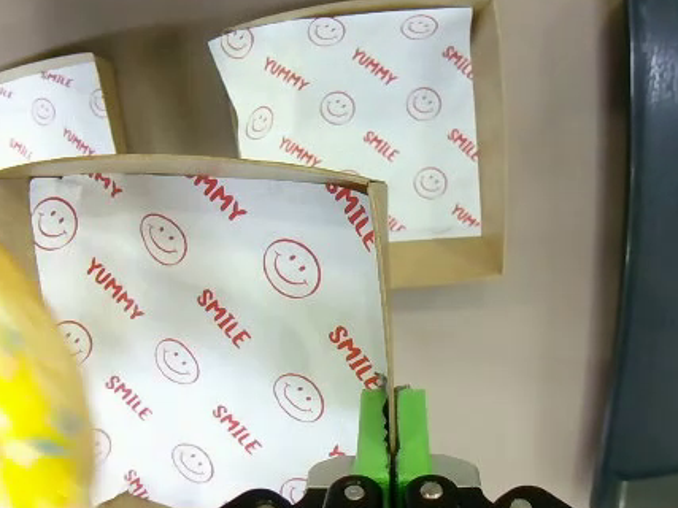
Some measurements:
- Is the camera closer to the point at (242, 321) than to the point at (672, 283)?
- Yes
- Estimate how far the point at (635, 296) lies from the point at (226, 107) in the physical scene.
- ~10.3 inches
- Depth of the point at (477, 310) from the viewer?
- ~13.3 inches
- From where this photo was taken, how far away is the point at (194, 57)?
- ~11.7 inches
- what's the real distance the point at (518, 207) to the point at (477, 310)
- ~2.7 inches
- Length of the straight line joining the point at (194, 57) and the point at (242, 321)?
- ~7.6 inches
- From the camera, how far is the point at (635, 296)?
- ~12.3 inches
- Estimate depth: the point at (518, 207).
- ~12.1 inches
